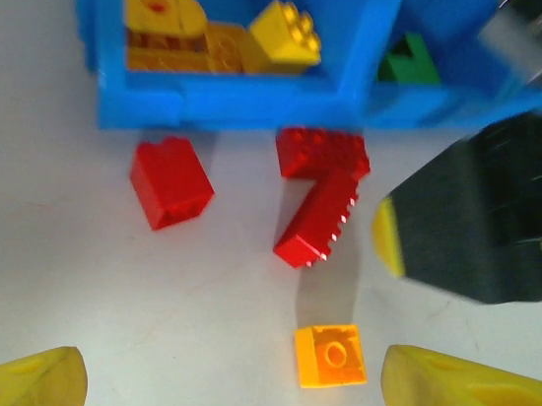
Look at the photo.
Dragging the chunky red brick at (169, 181) to the right in the image: toward the centre or away from the centre?
Answer: toward the centre
On a mirror-reversed display of this view, which side of the chunky red brick at (169, 181) would the flat red brick at (322, 150) show up on, right or left?
Answer: left
Would a small rightward shift of the gripper, as seen by the wrist camera, take it toward or away from the flat red brick at (322, 150)?
Answer: toward
